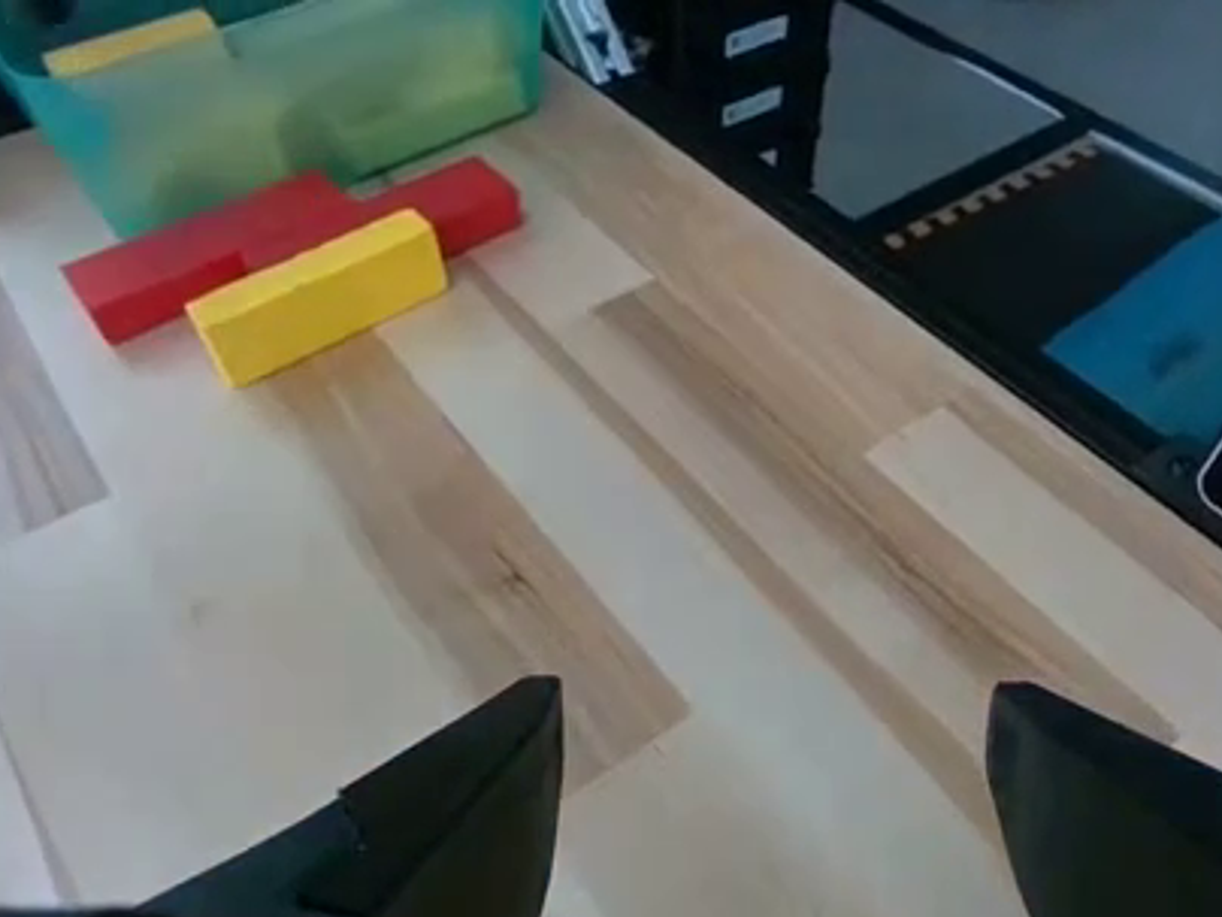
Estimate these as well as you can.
So how long's the yellow block at pixel x=331, y=292 (millimetres)? Digits only.
74
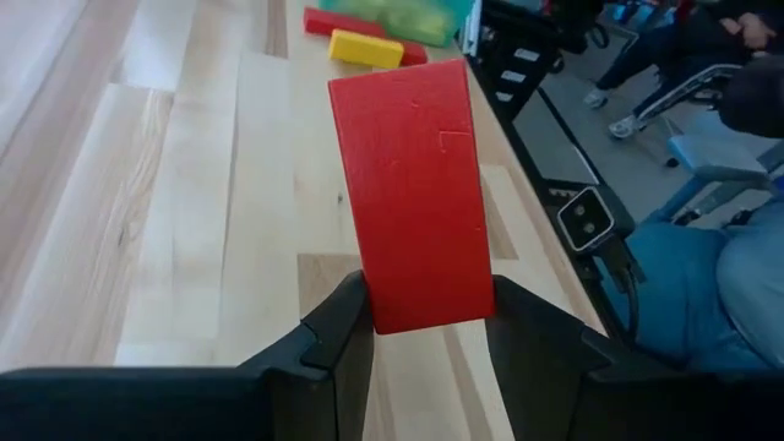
So how long's the red block at pixel x=401, y=109 (millimetres)? Digits only.
57
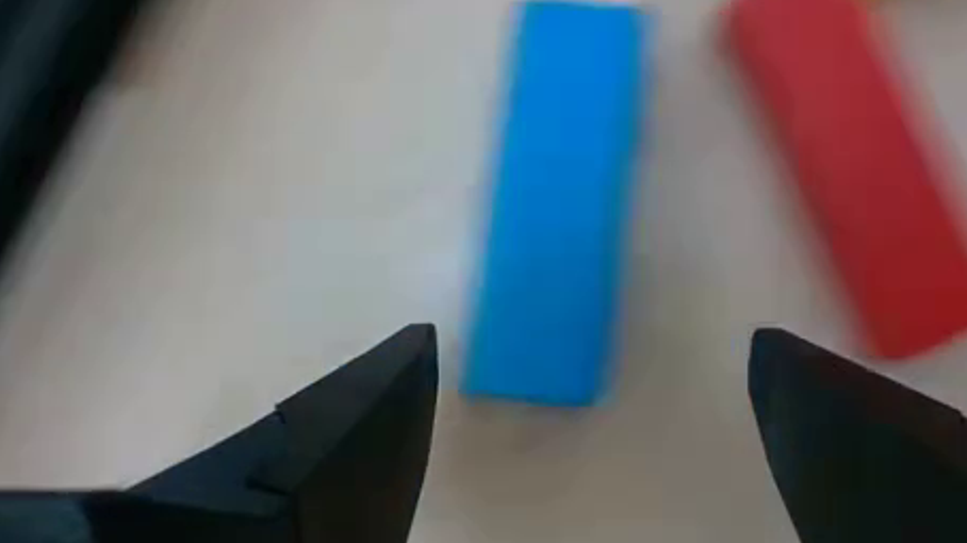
So how long's the blue block at pixel x=542, y=326 (millimetres)? Digits only.
74
